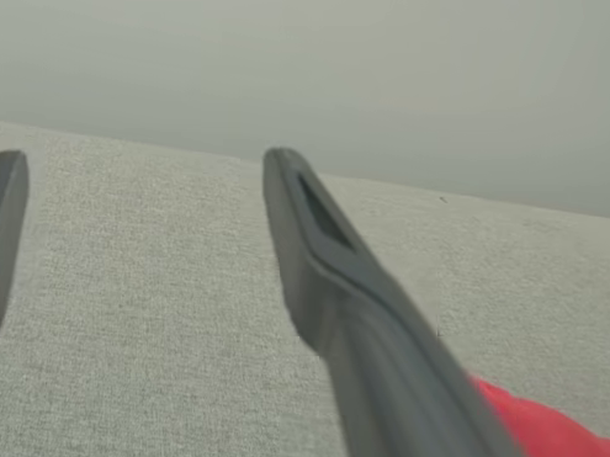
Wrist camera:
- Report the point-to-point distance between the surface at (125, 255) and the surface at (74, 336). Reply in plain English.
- Roughly 74 mm.
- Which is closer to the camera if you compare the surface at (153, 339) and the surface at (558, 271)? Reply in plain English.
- The surface at (153, 339) is nearer the lens.
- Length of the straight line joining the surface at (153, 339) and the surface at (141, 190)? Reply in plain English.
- Estimated: 149 mm.
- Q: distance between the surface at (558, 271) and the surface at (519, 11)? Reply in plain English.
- roughly 360 mm
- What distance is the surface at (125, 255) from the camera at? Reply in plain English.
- Around 362 mm.
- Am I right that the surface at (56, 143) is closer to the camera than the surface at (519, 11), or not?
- yes
